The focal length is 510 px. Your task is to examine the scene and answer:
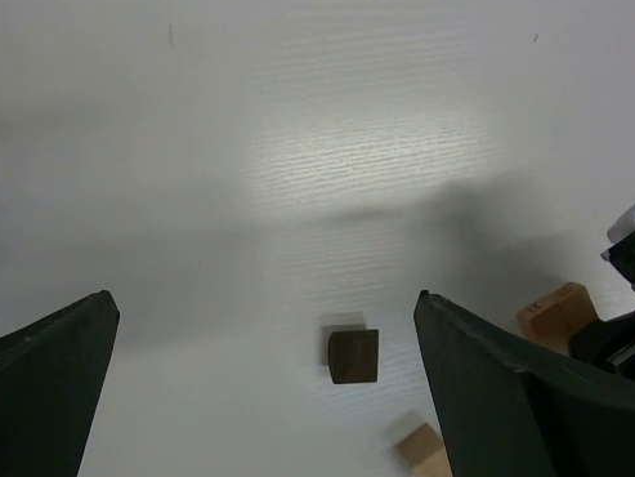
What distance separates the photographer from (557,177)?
1.181ft

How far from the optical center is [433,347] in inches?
5.35

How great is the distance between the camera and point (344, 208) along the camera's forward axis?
0.327 metres

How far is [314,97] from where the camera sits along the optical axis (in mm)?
312

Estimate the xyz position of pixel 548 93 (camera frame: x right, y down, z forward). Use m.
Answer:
(0.155, -0.098, 0.349)

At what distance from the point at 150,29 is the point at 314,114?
10.8cm

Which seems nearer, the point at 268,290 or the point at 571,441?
the point at 571,441

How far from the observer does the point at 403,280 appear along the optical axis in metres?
0.344

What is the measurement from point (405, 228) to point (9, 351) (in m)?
0.273

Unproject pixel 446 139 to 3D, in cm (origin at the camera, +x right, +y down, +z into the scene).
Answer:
(8.4, -6.5, 33.6)

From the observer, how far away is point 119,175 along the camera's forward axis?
291 millimetres

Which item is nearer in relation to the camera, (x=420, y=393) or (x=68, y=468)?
(x=68, y=468)

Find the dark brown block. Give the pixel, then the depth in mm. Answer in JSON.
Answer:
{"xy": [353, 355], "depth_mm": 325}

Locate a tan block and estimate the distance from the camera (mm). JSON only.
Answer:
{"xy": [423, 460], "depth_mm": 340}

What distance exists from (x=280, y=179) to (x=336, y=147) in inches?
1.63

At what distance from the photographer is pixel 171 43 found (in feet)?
0.943

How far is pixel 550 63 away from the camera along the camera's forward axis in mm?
346

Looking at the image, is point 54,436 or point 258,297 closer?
point 54,436

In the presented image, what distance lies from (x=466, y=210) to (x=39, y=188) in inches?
10.63
